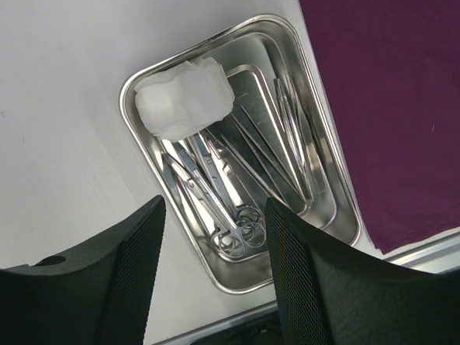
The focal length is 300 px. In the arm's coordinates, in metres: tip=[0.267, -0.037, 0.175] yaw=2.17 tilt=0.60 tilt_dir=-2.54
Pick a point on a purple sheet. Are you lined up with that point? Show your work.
Purple sheet: at (385, 29)
Spot straight below the gripper: (216, 139)
Error right in the image ≈ 0.157 m
Error up in the image ≈ 0.106 m
Image right, in the arm's axes = (cos(yaw), sin(yaw)) = (cos(2.17), sin(2.17)) = (-0.564, 0.826)
Image up, in the arm's axes = (-sin(yaw), cos(yaw)) = (-0.826, -0.564)
Move = error right * image right + error up * image up = 0.157 * (-0.564, 0.826) + 0.106 * (-0.826, -0.564) = (-0.176, 0.070) m
New position = tip + move = (0.267, -0.037) + (-0.176, 0.070) = (0.091, 0.033) m
Length of the move = sqrt((-0.176)^2 + 0.070^2) = 0.189 m
Lined up (within 0.02 m)? 0.189 >= 0.02, so no
